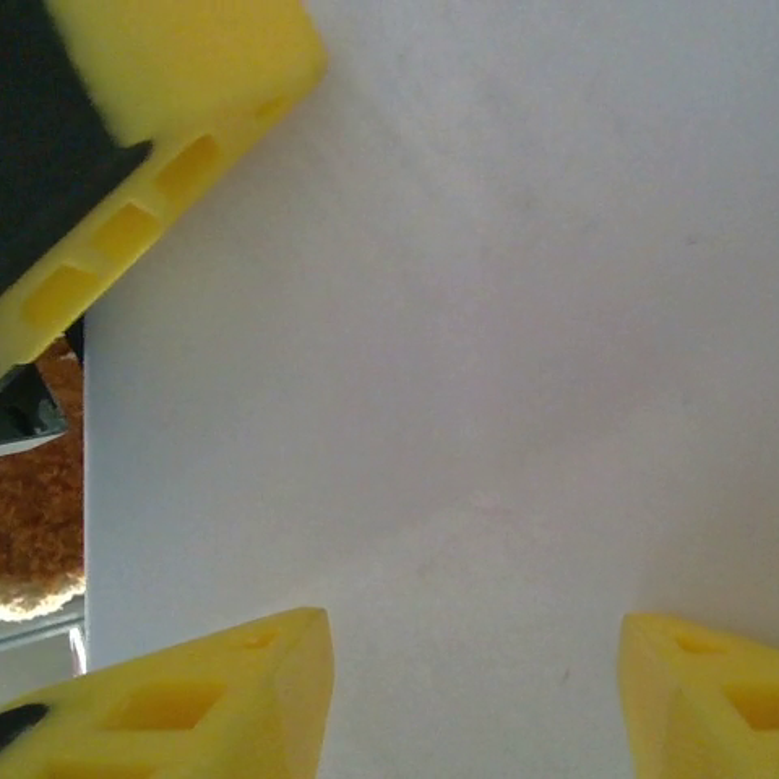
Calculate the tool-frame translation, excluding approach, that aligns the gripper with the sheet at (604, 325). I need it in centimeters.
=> Right 1.9 cm, then up 4.1 cm.
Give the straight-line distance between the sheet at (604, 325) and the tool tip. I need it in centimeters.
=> Roughly 5.0 cm.
